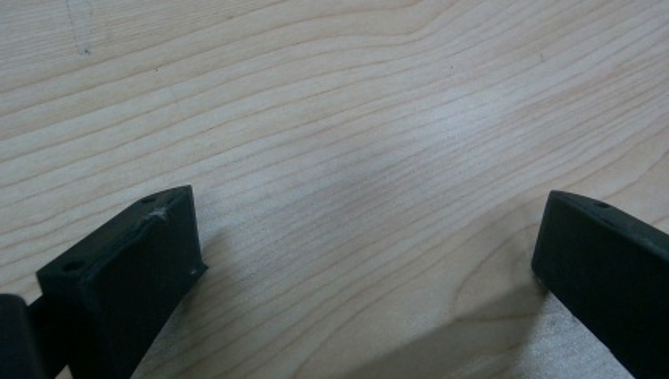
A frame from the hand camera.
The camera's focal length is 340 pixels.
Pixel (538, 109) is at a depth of 12.1 centimeters.
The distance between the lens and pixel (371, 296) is 9.9 centimeters.
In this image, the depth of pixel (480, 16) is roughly 14.0 centimeters.
